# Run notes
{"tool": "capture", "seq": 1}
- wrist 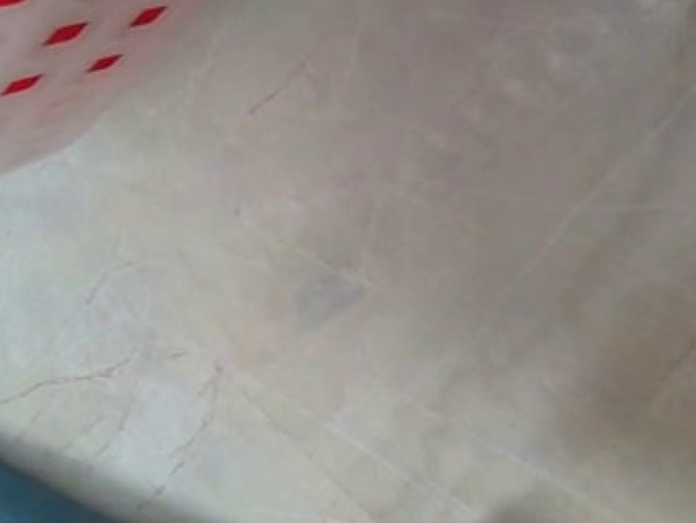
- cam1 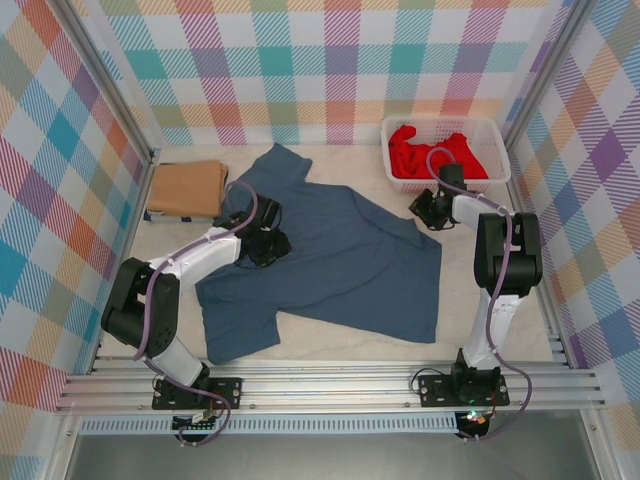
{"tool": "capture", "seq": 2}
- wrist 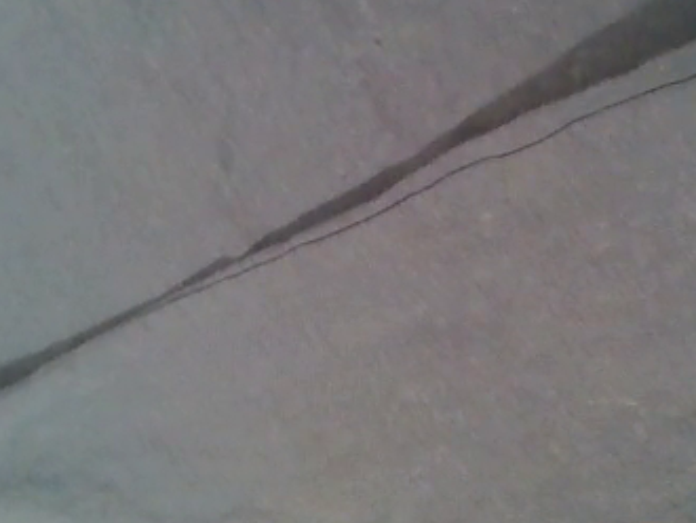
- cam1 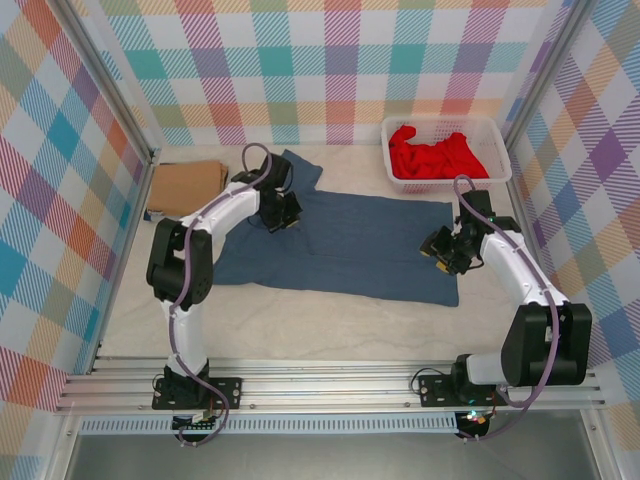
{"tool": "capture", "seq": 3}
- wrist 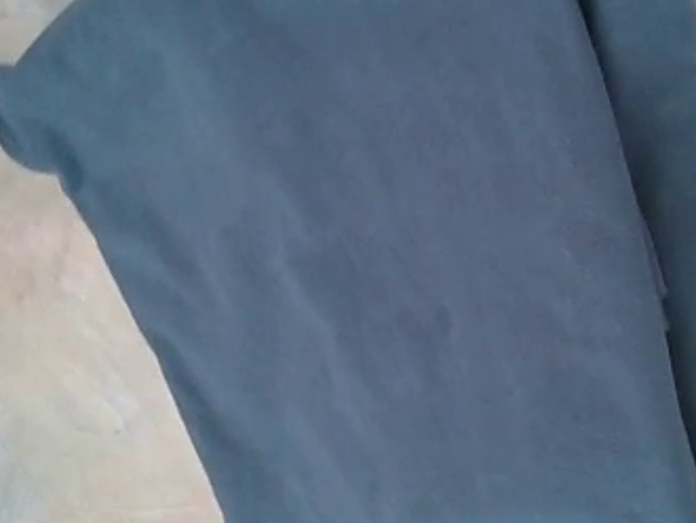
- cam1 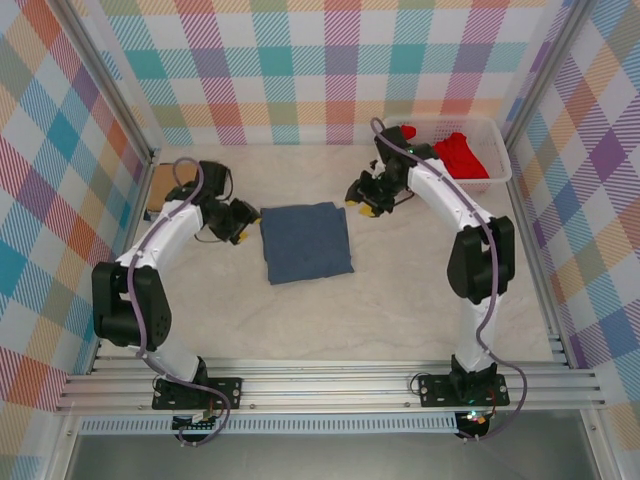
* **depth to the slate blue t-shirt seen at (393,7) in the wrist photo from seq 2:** 17.9 cm
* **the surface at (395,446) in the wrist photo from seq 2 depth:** 22.1 cm
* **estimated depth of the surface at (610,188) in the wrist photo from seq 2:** 16.8 cm
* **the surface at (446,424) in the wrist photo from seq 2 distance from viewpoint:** 21.0 cm
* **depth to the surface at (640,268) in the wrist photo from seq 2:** 17.1 cm
